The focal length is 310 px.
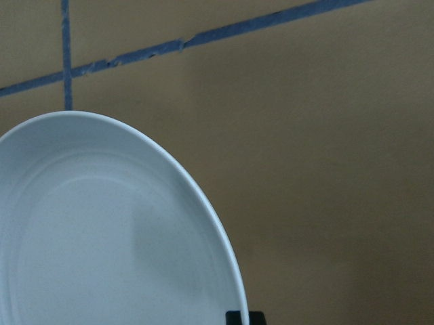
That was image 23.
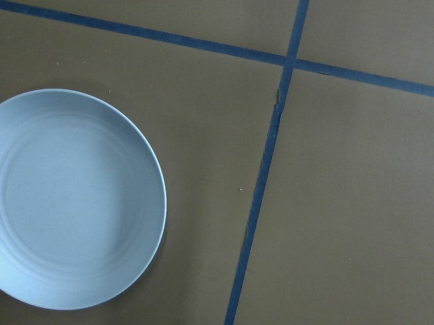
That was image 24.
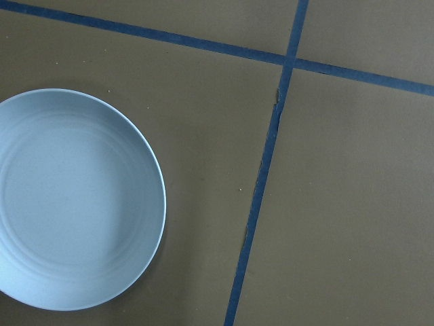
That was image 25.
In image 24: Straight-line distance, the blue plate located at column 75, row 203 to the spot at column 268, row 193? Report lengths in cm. about 20.9 centimeters
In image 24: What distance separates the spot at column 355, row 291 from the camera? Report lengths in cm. about 33.5 centimeters
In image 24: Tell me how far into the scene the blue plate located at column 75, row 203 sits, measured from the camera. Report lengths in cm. about 34.1 centimeters
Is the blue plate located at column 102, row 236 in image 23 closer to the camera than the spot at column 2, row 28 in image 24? yes
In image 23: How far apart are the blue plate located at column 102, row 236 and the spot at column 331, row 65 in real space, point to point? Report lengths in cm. about 19.1 centimeters
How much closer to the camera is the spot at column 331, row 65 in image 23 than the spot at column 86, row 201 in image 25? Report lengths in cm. 11.8 centimeters
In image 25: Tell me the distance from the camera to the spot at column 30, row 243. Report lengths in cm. about 34.2 centimeters
